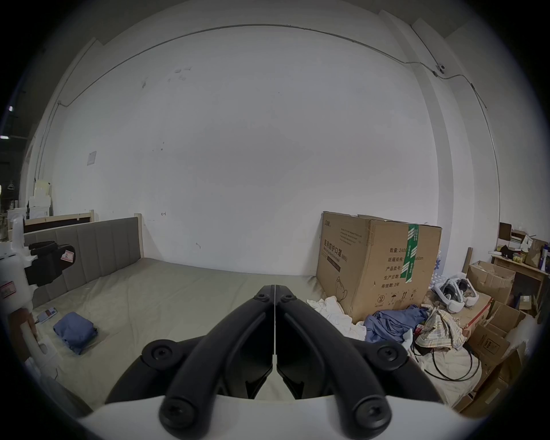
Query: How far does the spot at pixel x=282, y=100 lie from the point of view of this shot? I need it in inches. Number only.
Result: 42.6
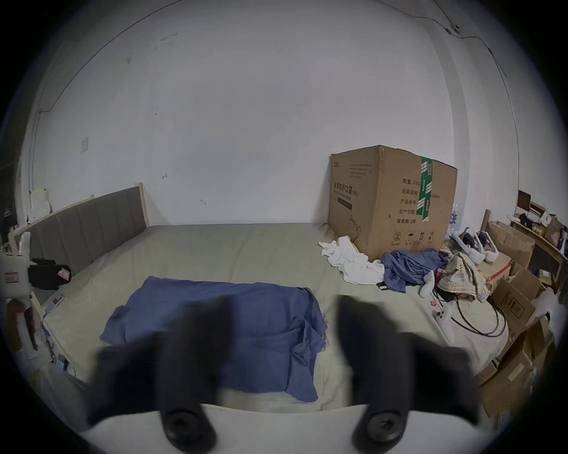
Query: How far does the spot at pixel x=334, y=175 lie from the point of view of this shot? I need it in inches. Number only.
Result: 40.8
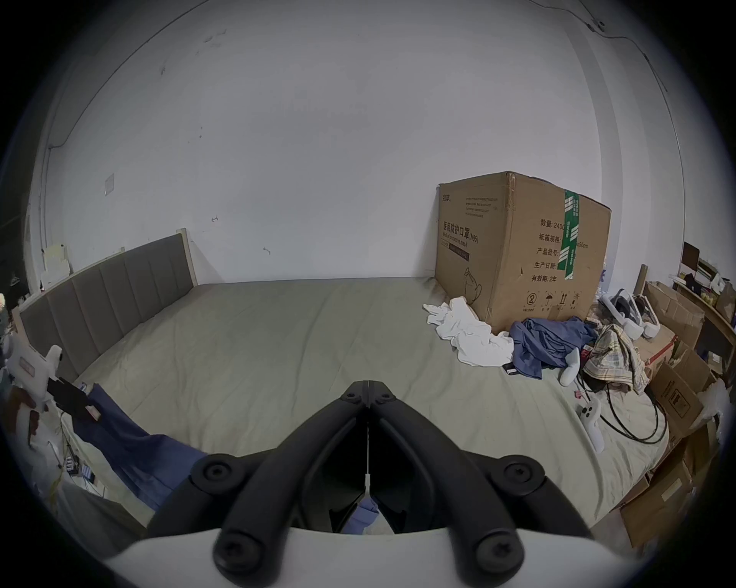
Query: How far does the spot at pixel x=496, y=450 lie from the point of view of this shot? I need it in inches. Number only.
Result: 11.1
